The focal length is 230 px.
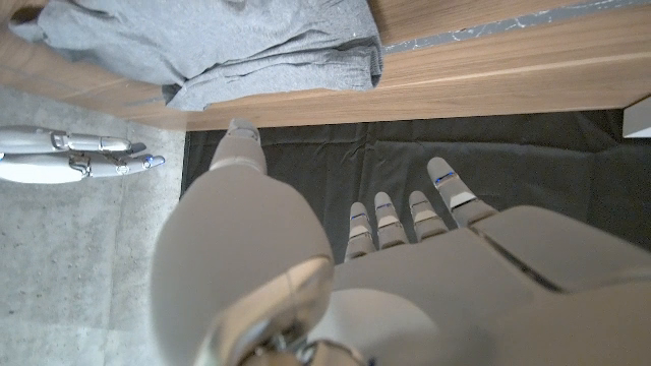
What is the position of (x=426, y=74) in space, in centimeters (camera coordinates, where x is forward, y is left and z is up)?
(33.6, -15.0, 16.3)

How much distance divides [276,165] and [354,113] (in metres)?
0.29

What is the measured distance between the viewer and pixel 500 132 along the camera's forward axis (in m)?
0.45

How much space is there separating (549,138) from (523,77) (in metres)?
0.18

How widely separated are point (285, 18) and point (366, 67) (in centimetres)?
9.1

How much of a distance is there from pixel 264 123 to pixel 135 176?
0.60 metres

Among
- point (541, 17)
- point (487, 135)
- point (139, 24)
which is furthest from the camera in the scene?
point (487, 135)

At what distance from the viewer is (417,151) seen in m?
0.51

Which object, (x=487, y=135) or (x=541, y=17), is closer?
(x=541, y=17)

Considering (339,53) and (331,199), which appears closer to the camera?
(339,53)

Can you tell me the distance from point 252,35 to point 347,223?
16.69 inches

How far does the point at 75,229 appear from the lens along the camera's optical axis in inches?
29.58

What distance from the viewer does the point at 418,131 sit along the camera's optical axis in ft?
1.69

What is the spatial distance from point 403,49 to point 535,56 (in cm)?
15.6

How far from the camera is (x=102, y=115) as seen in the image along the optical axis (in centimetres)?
77.7

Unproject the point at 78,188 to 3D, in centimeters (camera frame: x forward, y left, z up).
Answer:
(74.8, 82.1, 1.5)

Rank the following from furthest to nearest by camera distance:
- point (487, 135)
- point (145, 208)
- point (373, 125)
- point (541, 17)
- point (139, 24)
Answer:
point (145, 208) → point (373, 125) → point (487, 135) → point (139, 24) → point (541, 17)

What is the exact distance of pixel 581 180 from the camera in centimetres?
39.3

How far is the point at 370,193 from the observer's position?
0.56 meters

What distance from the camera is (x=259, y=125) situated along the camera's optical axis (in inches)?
28.04

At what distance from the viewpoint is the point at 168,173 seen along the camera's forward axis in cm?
97.3

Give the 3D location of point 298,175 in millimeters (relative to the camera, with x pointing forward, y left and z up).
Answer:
(656, 81, 49)
